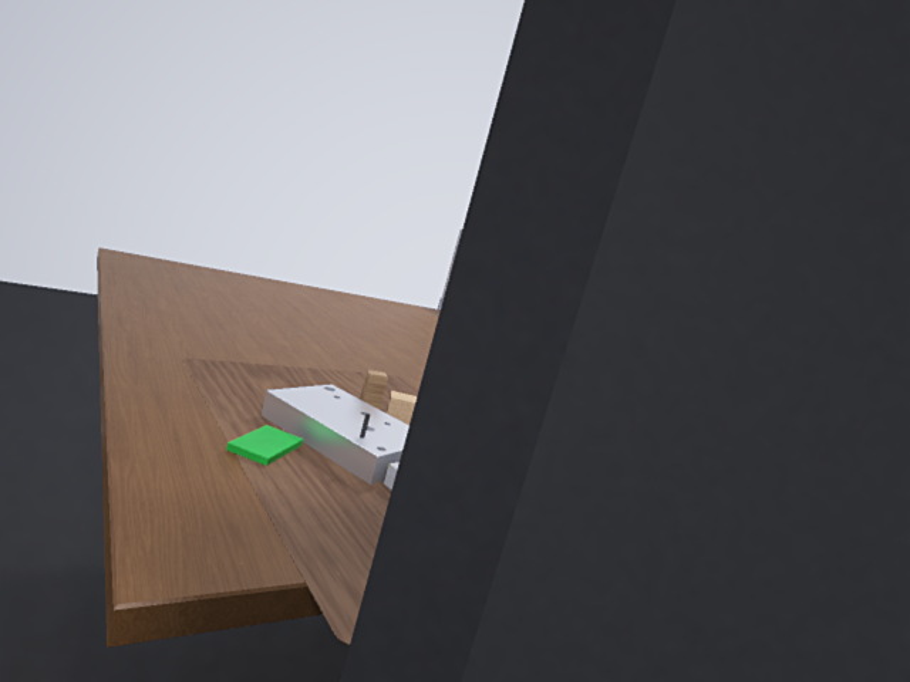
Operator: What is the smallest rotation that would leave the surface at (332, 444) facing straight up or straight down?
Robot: ~90 degrees
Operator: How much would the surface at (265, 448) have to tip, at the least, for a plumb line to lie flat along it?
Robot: ~89 degrees
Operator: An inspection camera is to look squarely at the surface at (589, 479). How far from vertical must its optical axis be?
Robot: ~90 degrees
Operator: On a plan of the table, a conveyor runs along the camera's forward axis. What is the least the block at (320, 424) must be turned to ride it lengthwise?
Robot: ~58 degrees
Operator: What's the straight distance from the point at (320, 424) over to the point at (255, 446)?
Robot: ~7.2 cm
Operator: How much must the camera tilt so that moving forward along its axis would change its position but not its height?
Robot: ~10 degrees
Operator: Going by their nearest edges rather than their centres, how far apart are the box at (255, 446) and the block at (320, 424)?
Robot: ~0.8 cm
